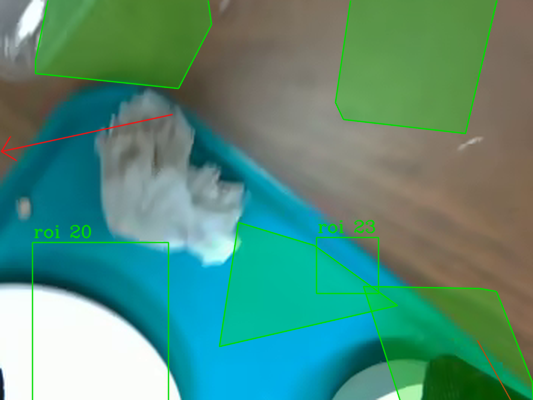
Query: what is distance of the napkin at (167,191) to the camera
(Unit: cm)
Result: 24.9
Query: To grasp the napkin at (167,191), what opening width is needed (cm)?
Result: 5.4
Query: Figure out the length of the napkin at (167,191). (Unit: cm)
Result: 10.2
